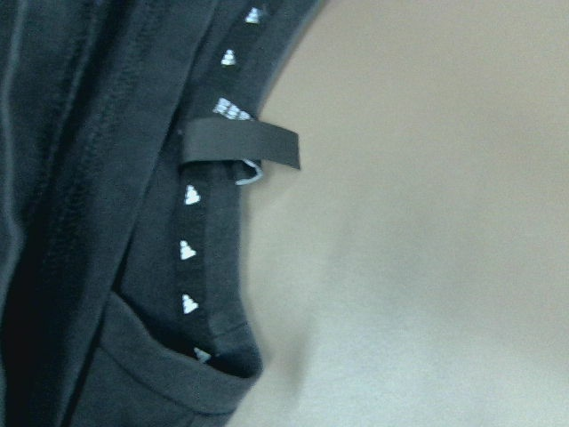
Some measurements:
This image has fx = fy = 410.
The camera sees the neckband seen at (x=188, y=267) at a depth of 6.2 in.
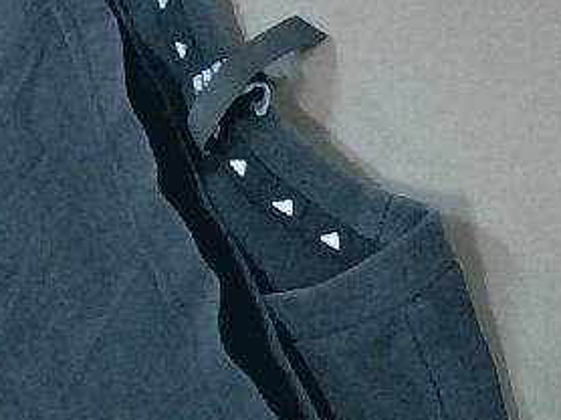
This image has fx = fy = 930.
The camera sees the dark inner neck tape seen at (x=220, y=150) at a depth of 11.4 in.
